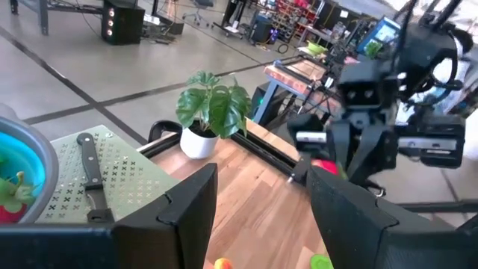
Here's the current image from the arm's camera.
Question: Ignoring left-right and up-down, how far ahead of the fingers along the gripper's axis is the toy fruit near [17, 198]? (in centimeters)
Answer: It's 9.8 cm.

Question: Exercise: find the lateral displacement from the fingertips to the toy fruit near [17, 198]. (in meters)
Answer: Roughly 0.225 m to the left.

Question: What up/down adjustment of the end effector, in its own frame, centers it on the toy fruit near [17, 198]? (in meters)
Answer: Move 0.079 m down.

